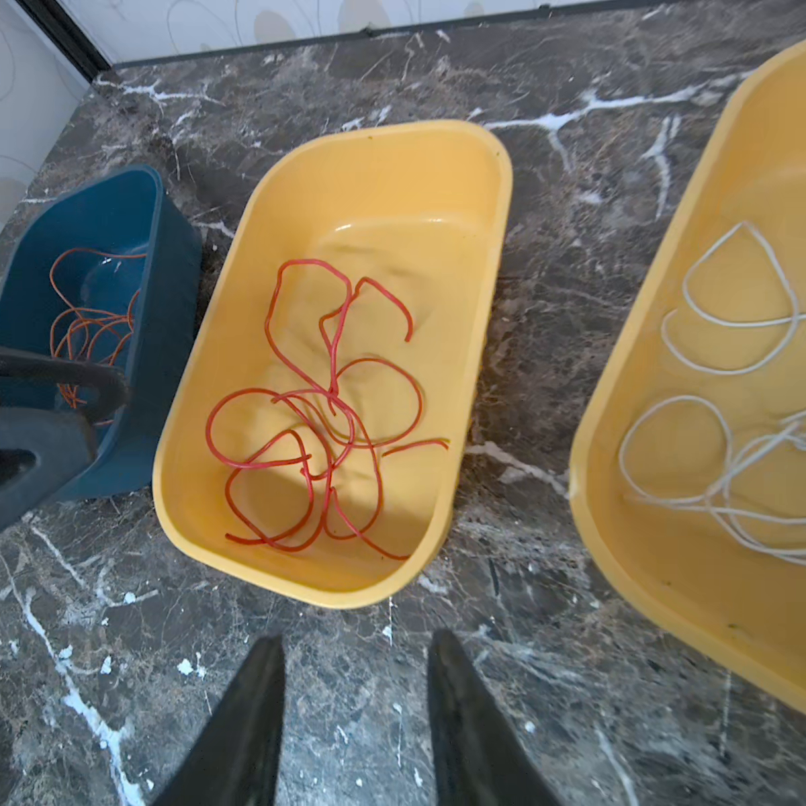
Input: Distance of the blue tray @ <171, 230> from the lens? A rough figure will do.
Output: It's about 0.34 meters away.
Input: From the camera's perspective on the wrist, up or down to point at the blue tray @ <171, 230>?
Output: Up, toward the blue tray @ <171, 230>.
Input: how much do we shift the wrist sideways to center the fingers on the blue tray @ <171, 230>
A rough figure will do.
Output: Maybe 0.13 meters left.
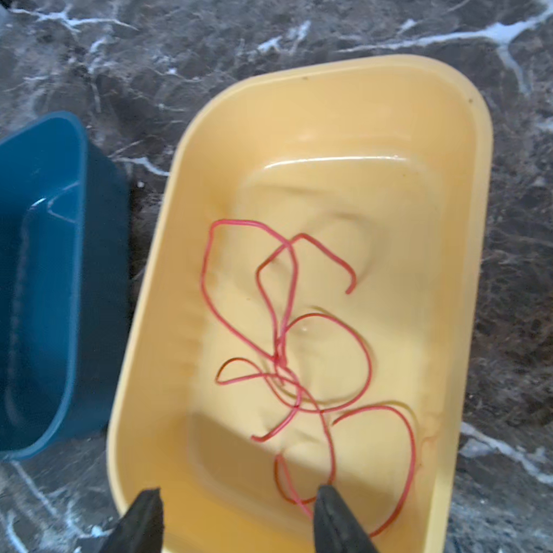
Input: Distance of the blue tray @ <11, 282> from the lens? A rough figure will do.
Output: It's about 0.35 meters away.
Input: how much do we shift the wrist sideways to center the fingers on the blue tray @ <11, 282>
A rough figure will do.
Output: Maybe 0.22 meters left.
